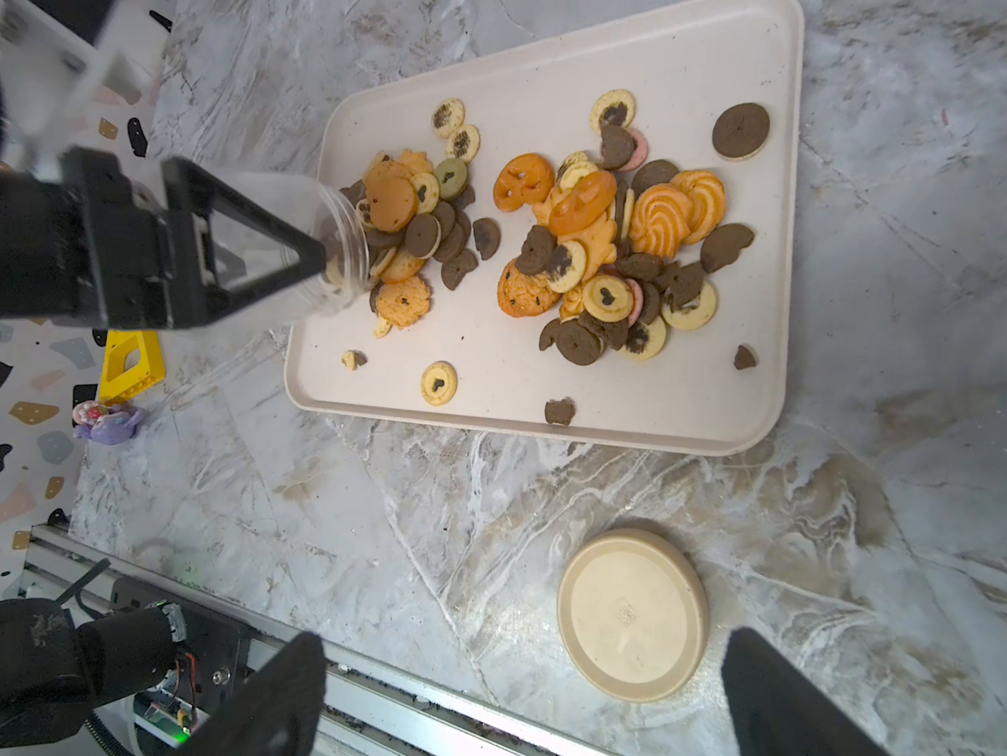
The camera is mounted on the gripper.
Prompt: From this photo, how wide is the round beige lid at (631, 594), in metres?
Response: For the round beige lid at (631, 594), the width is 0.084 metres.

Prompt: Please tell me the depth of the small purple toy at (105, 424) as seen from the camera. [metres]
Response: Measured from the camera, the small purple toy at (105, 424) is 0.470 metres away.

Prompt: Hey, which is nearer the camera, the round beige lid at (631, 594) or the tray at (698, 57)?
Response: Of the round beige lid at (631, 594) and the tray at (698, 57), the camera is closer to the round beige lid.

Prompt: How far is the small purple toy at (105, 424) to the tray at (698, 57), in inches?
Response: From the small purple toy at (105, 424) to the tray at (698, 57) it is 24.6 inches.

